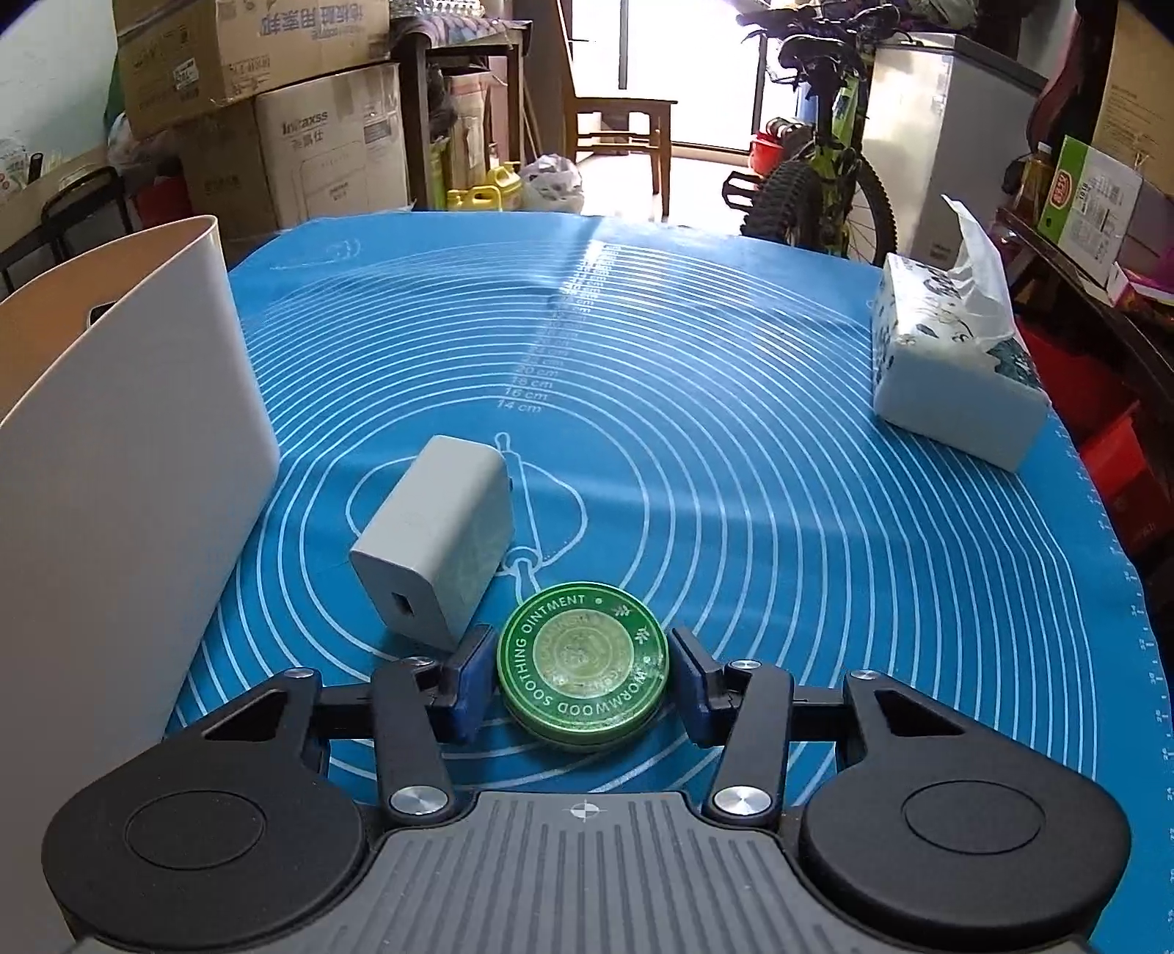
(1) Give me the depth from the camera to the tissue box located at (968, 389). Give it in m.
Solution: 0.208 m from the camera.
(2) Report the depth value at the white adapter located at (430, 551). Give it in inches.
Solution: Estimated at 5.5 in.
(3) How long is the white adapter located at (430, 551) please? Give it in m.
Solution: It's 0.065 m long.
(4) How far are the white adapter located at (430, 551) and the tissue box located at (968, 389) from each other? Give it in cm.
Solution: Close to 24.1 cm.
